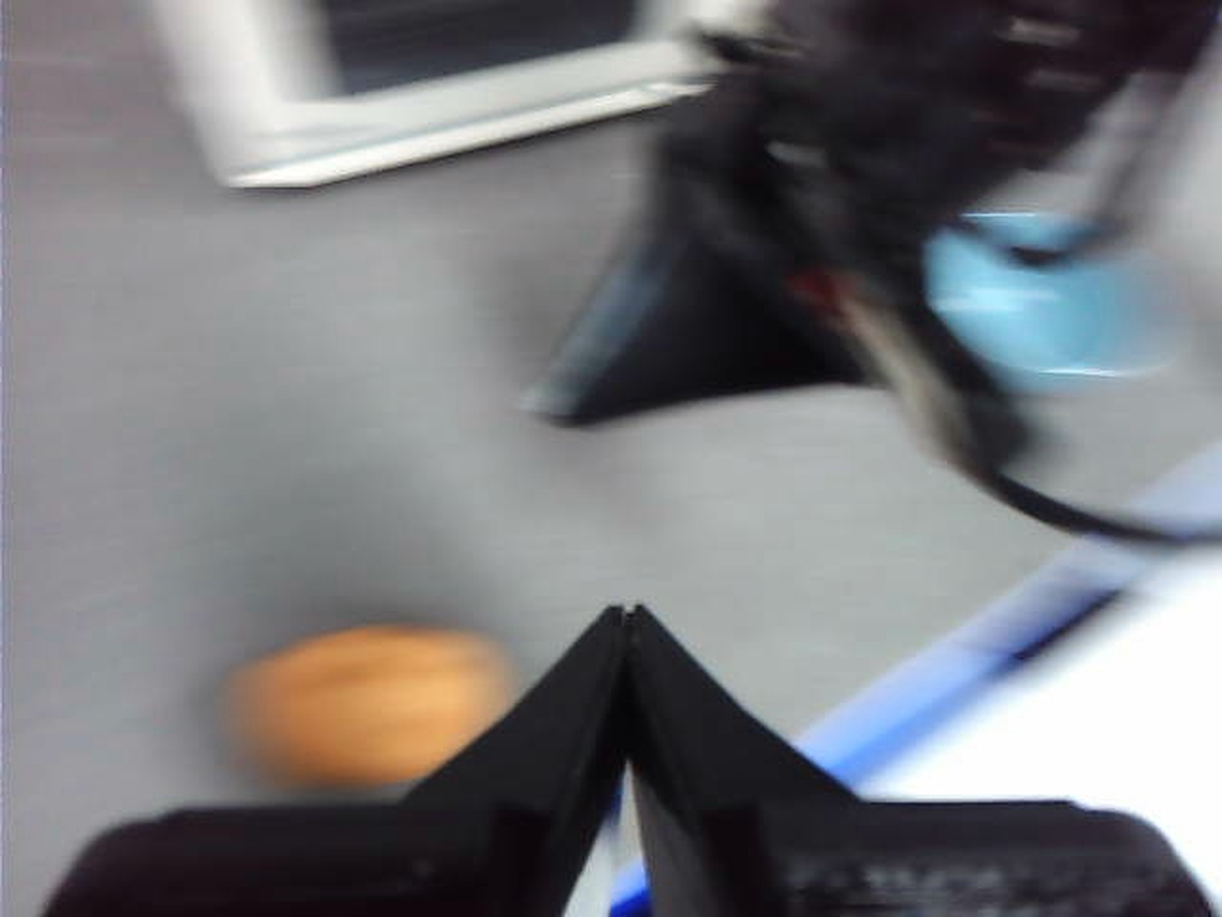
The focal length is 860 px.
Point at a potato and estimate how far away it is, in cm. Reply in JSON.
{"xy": [373, 705], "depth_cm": 35.4}
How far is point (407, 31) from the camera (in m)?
0.46
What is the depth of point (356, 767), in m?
0.35
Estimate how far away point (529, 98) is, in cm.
52.8
